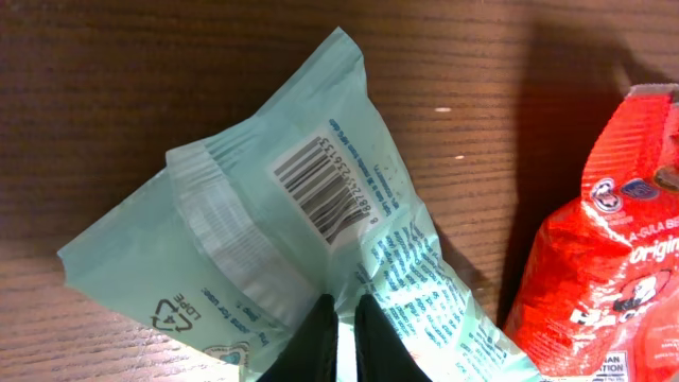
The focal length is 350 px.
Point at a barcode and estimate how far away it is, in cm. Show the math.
Location: (314, 174)
Edges: (297, 151), (352, 225)
Size in pixels = √((352 - 297)² + (225 - 151)²) = 92 px
Actual size ≈ 2.7 cm
Depth = focal length · actual size / size in pixels = 350 · 2.7 / 92 = 10.3 cm
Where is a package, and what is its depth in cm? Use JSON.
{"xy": [592, 323], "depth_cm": 11.1}
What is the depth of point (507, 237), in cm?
13.3
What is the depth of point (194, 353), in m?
0.106
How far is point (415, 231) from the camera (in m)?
0.111
